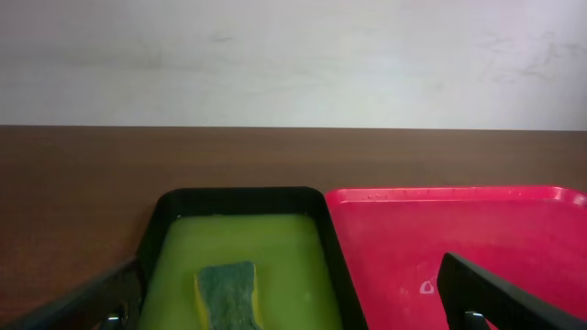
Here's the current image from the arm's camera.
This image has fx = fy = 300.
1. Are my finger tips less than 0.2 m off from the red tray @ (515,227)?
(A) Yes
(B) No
B
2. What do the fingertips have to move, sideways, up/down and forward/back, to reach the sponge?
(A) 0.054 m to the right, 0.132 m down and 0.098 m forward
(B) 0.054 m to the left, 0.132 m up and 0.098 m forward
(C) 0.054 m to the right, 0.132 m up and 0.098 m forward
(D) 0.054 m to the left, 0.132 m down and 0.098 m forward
D
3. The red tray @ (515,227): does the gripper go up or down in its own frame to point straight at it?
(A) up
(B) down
B
